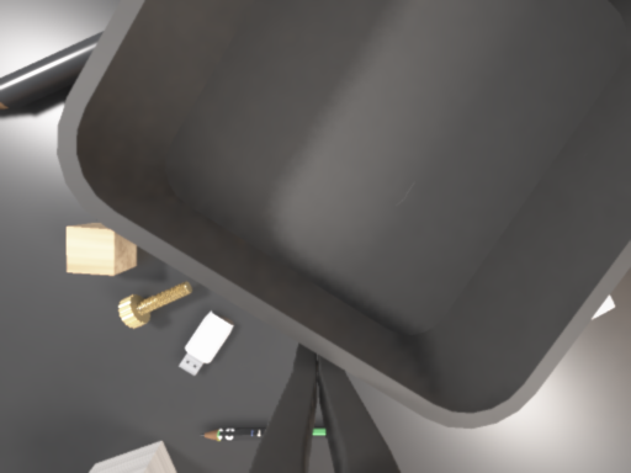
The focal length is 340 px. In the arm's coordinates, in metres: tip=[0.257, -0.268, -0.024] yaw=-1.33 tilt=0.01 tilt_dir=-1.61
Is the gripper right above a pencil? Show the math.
Pencil: at (250, 434)
Where the gripper would land: (313, 316)
Error right in the picture ≈ -0.040 m
Error up in the picture ≈ -0.078 m
Picture right, in the arm's axes = (cos(yaw), sin(yaw)) = (cos(-1.33), sin(-1.33)) = (0.238, -0.971)
Picture up, in the arm's axes = (-sin(yaw), cos(yaw)) = (0.971, 0.238)
Move = error right * picture right + error up * picture up = -0.040 * (0.238, -0.971) + (-0.078) * (0.971, 0.238) = (-0.085, 0.020) m
Target = tip + move = (0.257, -0.268) + (-0.085, 0.020) = (0.172, -0.248) m
Length of the move = sqrt((-0.085)^2 + 0.020^2) = 0.087 m
Lined up (within 0.02 m)? 0.087 >= 0.02, so no
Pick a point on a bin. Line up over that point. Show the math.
Bin: at (374, 176)
Where the gripper would land: (313, 316)
Error right in the picture ≈ 0.036 m
Error up in the picture ≈ 0.090 m
Picture right, in the arm's axes = (cos(yaw), sin(yaw)) = (cos(-1.33), sin(-1.33)) = (0.238, -0.971)
Picture up, in the arm's axes = (-sin(yaw), cos(yaw)) = (0.971, 0.238)
Move = error right * picture right + error up * picture up = 0.036 * (0.238, -0.971) + 0.090 * (0.971, 0.238) = (0.096, -0.014) m
Target = tip + move = (0.257, -0.268) + (0.096, -0.014) = (0.353, -0.282) m
Length of the move = sqrt(0.096^2 + (-0.014)^2) = 0.097 m
Lined up to begin with (within 0.02 m)? 0.097 >= 0.02, so no
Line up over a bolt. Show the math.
Bolt: at (141, 308)
Where the gripper would land: (313, 316)
Error right in the picture ≈ -0.104 m
Error up in the picture ≈ 0.009 m
Picture right, in the arm's axes = (cos(yaw), sin(yaw)) = (cos(-1.33), sin(-1.33)) = (0.238, -0.971)
Picture up, in the arm's axes = (-sin(yaw), cos(yaw)) = (0.971, 0.238)
Move = error right * picture right + error up * picture up = -0.104 * (0.238, -0.971) + 0.009 * (0.971, 0.238) = (-0.016, 0.103) m
Target = tip + move = (0.257, -0.268) + (-0.016, 0.103) = (0.241, -0.165) m
Length of the move = sqrt((-0.016)^2 + 0.103^2) = 0.104 m
Lined up to begin with (within 0.02 m)? 0.104 >= 0.02, so no
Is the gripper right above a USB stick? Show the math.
USB stick: at (206, 341)
Where the gripper would land: (313, 316)
Error right in the picture ≈ -0.067 m
Error up in the picture ≈ -0.014 m
Picture right, in the arm's axes = (cos(yaw), sin(yaw)) = (cos(-1.33), sin(-1.33)) = (0.238, -0.971)
Picture up, in the arm's axes = (-sin(yaw), cos(yaw)) = (0.971, 0.238)
Move = error right * picture right + error up * picture up = -0.067 * (0.238, -0.971) + (-0.014) * (0.971, 0.238) = (-0.030, 0.062) m
Target = tip + move = (0.257, -0.268) + (-0.030, 0.062) = (0.227, -0.206) m
Length of the move = sqrt((-0.030)^2 + 0.062^2) = 0.069 m
Lined up (within 0.02 m)? 0.069 >= 0.02, so no
